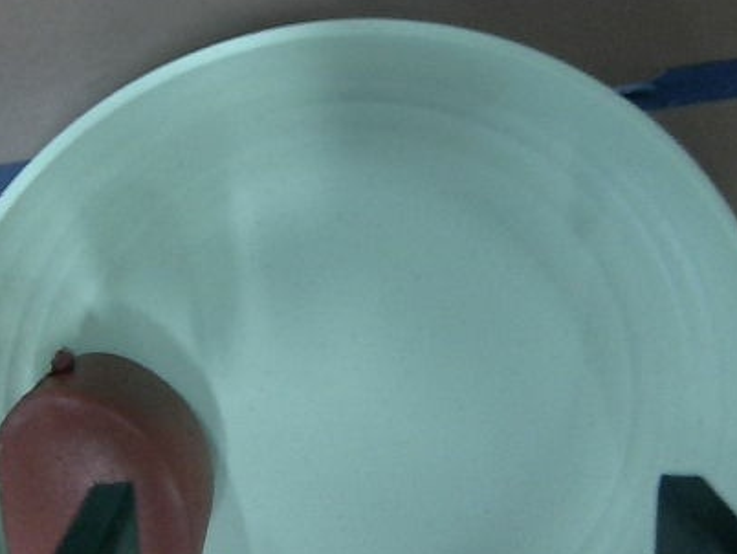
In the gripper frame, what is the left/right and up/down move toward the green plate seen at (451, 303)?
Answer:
right by 19 mm / up by 25 mm
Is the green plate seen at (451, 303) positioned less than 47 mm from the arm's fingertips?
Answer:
no
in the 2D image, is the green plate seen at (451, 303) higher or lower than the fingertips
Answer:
higher
